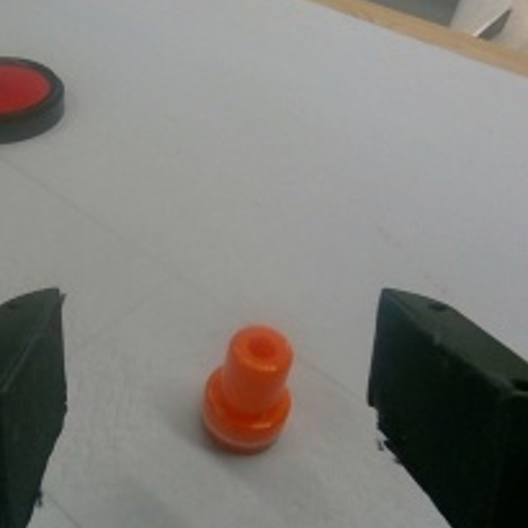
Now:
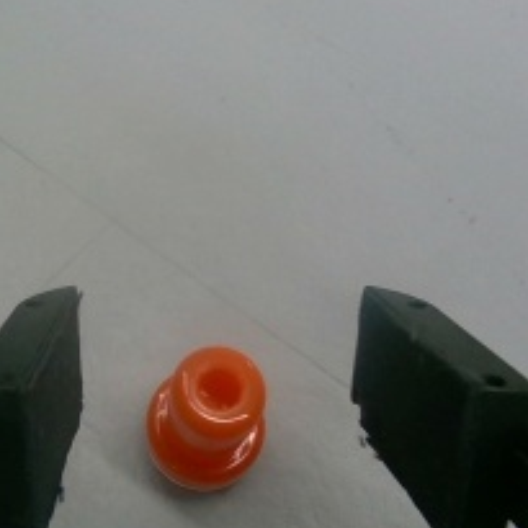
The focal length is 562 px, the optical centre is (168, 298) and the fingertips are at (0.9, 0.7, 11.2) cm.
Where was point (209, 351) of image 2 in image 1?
[252, 326]
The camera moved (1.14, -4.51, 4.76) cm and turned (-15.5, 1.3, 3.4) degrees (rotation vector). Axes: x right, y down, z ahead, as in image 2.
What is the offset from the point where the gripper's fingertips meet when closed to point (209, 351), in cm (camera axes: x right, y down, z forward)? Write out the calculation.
In image 1: (252, 326)
Lens distortion: small
Without the rotation = (252, 326) rotated by (15.5, -1.3, -3.4) degrees = (238, 167)
Disparity in y = 167 - 351 = -184 px
Pixels from centre = 167 - 298 = -131 px
Depth = (focal length × move down - pixels from centre × move ahead) / disparity = (562 × (-4.51) - (-131) × 4.76) / (-184) = (-2534.62 - (-623.56)) / (-184) = -1911.06 / (-184) = 10.4 cm
Right of the camera = (x - centre x) × depth / focal length = (209 - 168) × 10.4 / 562 = 0.8 cm
Down from the camera = (y - centre y) × depth / focal length = (351 - 298) × 10.4 / 562 = 1.0 cm
Offset = (right, down, depth) - fingertips = (0.8, 1.0, 10.4) - (0.9, 0.7, 11.2) = (-0.1, 0.3, -0.8) cm
Would the fingertips close on that exact spot? yes
